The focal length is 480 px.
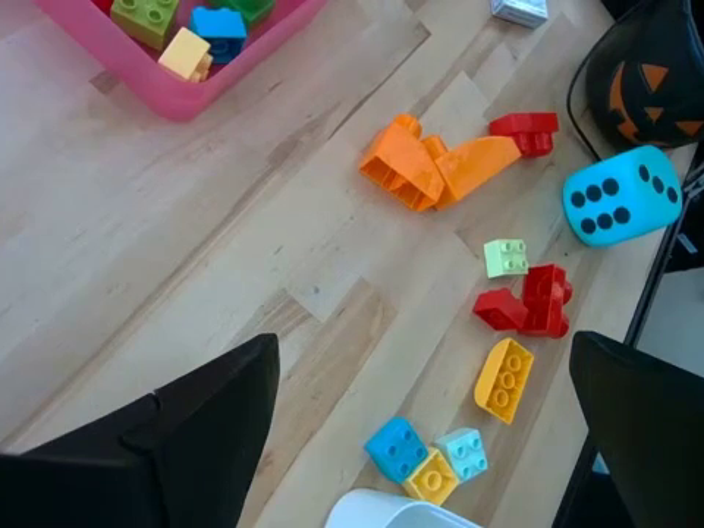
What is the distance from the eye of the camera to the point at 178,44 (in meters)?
0.307

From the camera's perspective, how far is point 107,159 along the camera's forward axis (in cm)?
30.8

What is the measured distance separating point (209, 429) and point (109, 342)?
246 millimetres

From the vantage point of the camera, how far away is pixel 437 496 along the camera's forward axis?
0.336m

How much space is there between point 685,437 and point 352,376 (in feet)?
0.952

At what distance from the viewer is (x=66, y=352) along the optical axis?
28.0 centimetres

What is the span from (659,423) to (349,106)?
359mm

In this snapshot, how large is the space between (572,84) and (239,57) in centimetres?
38.6

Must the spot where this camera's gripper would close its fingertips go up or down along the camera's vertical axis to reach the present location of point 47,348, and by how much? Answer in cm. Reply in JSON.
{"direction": "down", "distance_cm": 2.7}

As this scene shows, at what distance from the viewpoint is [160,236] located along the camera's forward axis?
0.312 metres

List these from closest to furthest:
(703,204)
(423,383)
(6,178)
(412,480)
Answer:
(6,178), (412,480), (423,383), (703,204)

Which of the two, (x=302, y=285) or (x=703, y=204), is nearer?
(x=302, y=285)

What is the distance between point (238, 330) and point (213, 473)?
250mm

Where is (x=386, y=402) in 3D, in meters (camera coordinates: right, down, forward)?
(0.027, 0.104, 0.356)

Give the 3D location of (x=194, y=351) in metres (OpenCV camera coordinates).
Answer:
(-0.099, 0.055, 0.307)

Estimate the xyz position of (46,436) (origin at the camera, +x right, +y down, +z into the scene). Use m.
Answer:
(-0.166, 0.094, 0.268)

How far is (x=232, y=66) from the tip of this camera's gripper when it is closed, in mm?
245

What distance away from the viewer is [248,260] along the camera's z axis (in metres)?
0.333

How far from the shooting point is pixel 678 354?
188.7cm

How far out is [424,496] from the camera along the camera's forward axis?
1.091 feet

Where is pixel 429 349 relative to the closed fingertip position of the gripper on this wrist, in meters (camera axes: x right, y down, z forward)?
(0.045, 0.049, 0.272)

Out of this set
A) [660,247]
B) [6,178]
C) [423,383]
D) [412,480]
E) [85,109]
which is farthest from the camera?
[660,247]

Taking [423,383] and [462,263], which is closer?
[423,383]

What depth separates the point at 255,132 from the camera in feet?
1.157

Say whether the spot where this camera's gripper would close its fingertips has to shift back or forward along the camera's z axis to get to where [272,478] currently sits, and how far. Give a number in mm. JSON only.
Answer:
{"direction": "forward", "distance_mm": 204}

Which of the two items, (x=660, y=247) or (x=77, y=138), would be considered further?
(x=660, y=247)

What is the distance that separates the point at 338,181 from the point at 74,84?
0.597 feet
